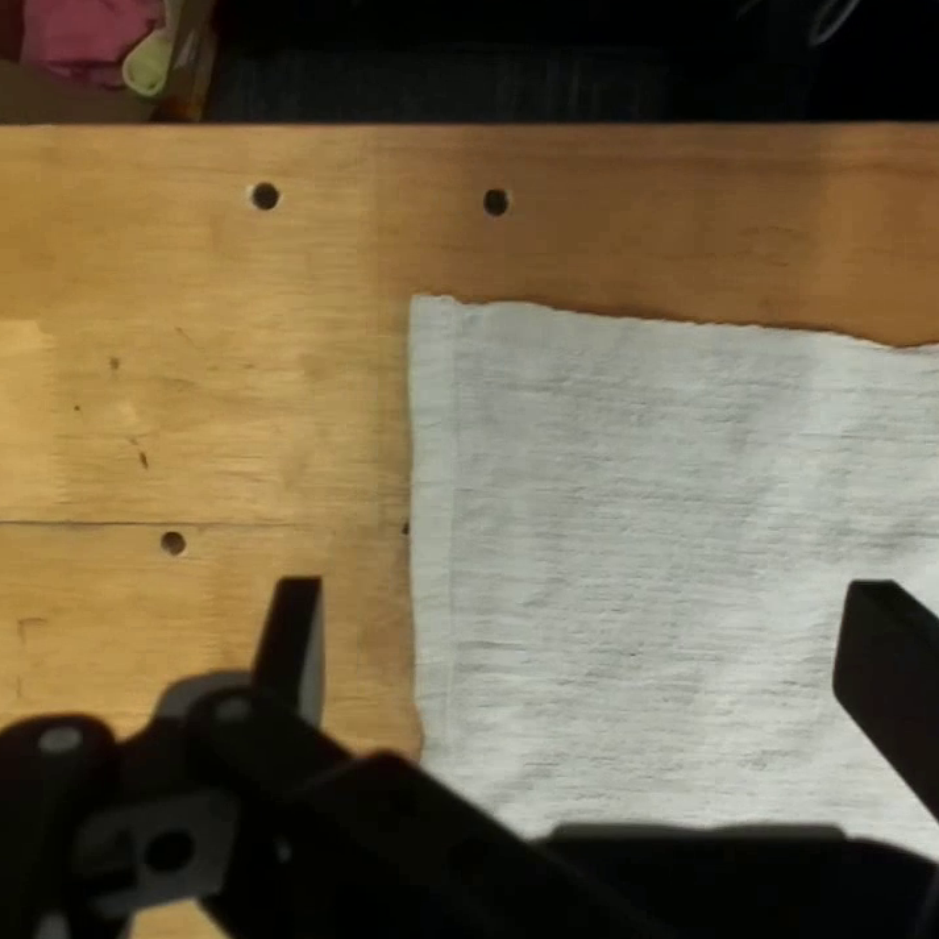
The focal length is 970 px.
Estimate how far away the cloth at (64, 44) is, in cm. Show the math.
Actual span ≈ 13.5 cm
Edges: (23, 44), (137, 44)
Span in the image = 137 - 23 = 114 px
Depth = focal length * actual span / span in the image = 970 * 13.5 / 114 = 114.9 cm
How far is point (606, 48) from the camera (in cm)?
111.6
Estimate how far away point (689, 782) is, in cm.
38.1
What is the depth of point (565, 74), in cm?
113.1
